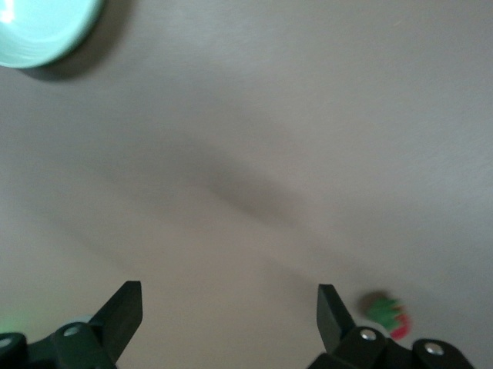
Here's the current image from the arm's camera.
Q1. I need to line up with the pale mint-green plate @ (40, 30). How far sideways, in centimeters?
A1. Left 18.4 cm.

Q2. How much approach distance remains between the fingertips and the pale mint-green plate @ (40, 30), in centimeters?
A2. Around 12.9 cm.

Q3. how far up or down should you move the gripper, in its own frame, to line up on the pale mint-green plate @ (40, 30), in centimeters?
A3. Up 19.9 cm.

